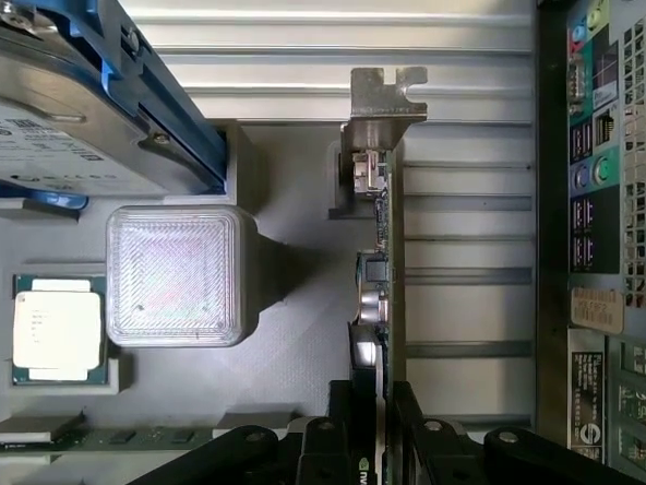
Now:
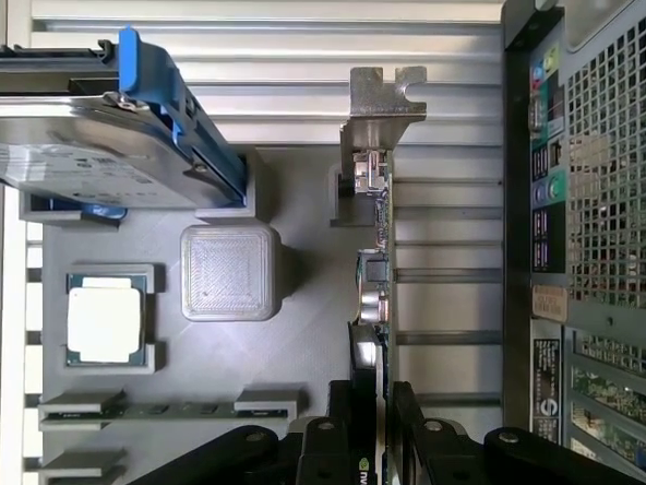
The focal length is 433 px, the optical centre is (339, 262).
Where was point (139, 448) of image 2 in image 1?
[101, 481]
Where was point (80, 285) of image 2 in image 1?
[29, 288]
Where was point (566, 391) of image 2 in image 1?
[611, 415]
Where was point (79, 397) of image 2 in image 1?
[27, 422]
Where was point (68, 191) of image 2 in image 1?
[4, 173]
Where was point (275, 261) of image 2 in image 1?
[247, 253]
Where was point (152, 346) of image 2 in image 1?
[115, 361]
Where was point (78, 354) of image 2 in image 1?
[26, 371]
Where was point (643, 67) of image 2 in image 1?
out of view
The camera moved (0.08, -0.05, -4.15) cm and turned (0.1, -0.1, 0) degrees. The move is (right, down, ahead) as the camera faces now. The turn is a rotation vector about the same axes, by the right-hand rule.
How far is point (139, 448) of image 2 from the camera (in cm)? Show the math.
In image 1: (101, 481)
Lens distortion: small
Without the rotation = (101, 481) rotated by (-0.1, 0.1, 0) degrees = (102, 482)
Parallax in x = 102 − 139 = -37 px
Pixels from centre = 102 − 339 = -237 px
Depth = (focal length × move right − pixels from centre × move ahead) ÷ parallax = (433 × 0.08 − (-237) × (-4.15)) ÷ (-37) = (34.64 − 983.55) ÷ (-37) = -948.91 ÷ (-37) = 25.6 cm
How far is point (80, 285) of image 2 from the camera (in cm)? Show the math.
In image 1: (29, 288)
Lens distortion: small
Without the rotation = (29, 288) rotated by (-0.1, 0.1, 0) degrees = (30, 289)
Parallax in x = 30 − 80 = -50 px
Pixels from centre = 30 − 339 = -309 px
Depth = (focal length × move right − pixels from centre × move ahead) ÷ parallax = (433 × 0.08 − (-309) × (-4.15)) ÷ (-50) = (34.64 − 1282.35) ÷ (-50) = -1247.71 ÷ (-50) = 25.0 cm
